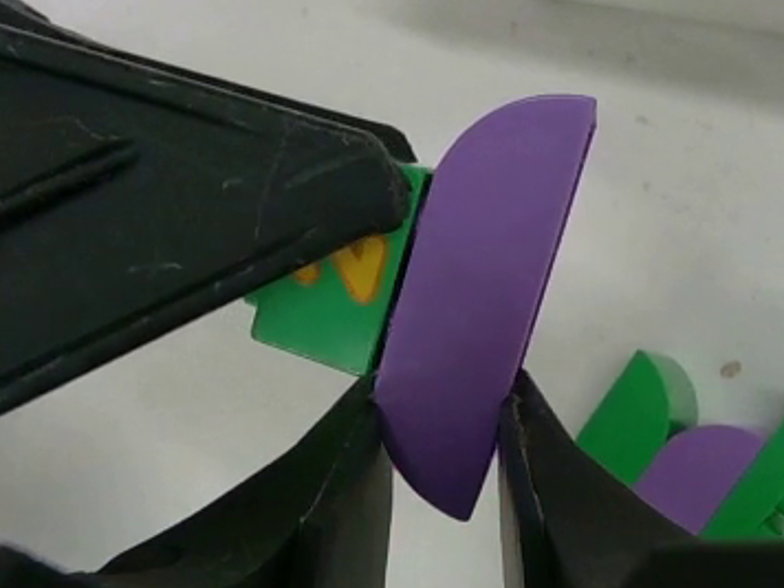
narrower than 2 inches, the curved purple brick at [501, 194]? Yes
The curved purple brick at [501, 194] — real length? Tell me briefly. 2 inches or so.
